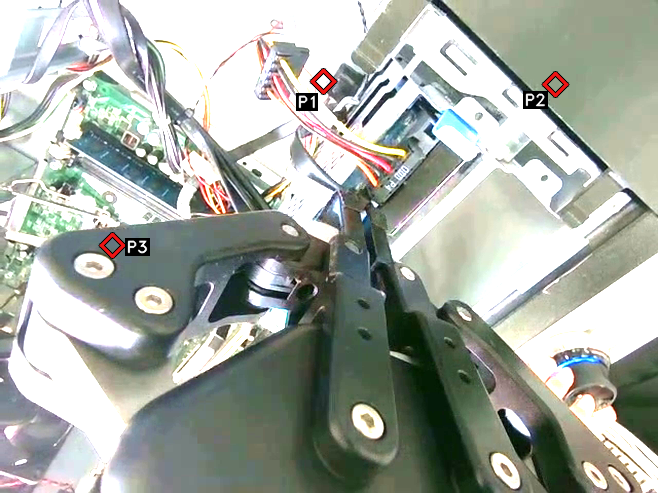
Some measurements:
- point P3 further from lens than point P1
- no
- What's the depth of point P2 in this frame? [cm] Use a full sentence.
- From the viewpoint of this photo, point P2 is 11.8 centimeters away.
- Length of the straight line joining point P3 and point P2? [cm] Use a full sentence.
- In the real scene, point P3 and point P2 are separated by 12.5 centimeters, point to point.
